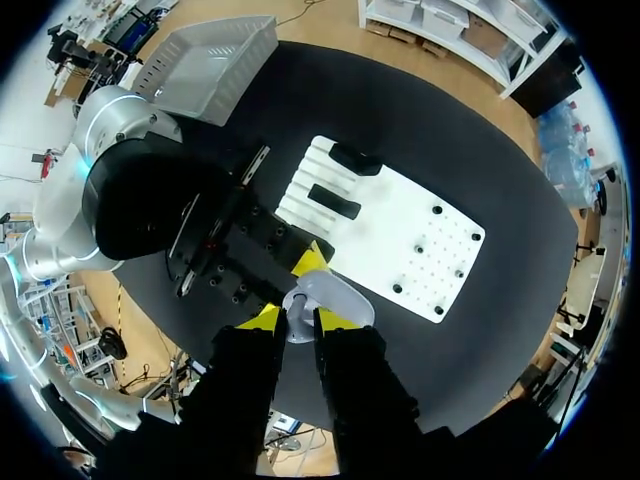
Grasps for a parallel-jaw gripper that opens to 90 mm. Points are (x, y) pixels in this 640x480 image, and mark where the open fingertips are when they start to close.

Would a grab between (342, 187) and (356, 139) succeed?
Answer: Yes

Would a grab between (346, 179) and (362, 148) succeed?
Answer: Yes

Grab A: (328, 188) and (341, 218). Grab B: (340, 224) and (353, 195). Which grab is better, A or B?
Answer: B

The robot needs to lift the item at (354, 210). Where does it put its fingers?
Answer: [[327, 217], [342, 188]]

